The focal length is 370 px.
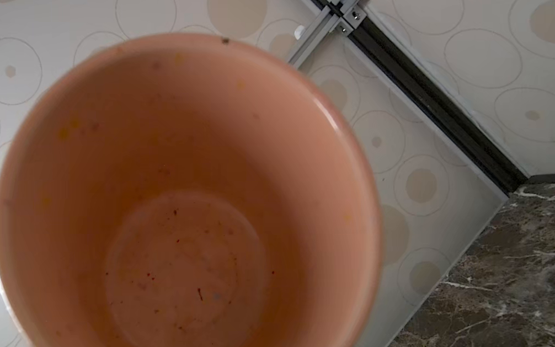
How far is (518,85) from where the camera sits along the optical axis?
642mm

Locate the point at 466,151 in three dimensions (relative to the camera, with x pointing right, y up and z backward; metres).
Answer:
(0.320, 0.028, -0.759)

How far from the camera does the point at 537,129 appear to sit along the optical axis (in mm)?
679

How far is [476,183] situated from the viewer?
0.783 m

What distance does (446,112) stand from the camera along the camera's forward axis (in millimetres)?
743

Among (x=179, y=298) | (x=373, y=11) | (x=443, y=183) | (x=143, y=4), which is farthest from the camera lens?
(x=443, y=183)

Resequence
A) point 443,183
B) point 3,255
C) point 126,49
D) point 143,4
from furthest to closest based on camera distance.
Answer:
point 443,183
point 143,4
point 126,49
point 3,255

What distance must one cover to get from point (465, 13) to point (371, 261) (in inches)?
23.91

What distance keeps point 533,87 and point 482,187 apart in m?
0.209

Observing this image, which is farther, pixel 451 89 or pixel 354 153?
pixel 451 89

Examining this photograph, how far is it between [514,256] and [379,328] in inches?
9.23

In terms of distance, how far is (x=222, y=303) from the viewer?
0.127m

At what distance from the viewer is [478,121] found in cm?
74.5

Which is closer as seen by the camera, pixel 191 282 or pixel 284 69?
pixel 284 69

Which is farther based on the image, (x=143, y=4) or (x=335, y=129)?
(x=143, y=4)

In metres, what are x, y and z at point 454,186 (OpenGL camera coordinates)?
(0.310, -0.030, -0.772)

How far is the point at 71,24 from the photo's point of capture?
1.989 feet

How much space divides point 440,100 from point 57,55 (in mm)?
663

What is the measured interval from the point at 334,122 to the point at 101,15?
66.2 cm

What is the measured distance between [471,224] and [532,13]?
1.155 feet

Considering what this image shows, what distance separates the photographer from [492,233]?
27.00 inches

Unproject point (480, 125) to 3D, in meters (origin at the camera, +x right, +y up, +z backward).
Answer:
(0.334, 0.069, -0.749)

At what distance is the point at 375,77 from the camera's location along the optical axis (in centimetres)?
74.4
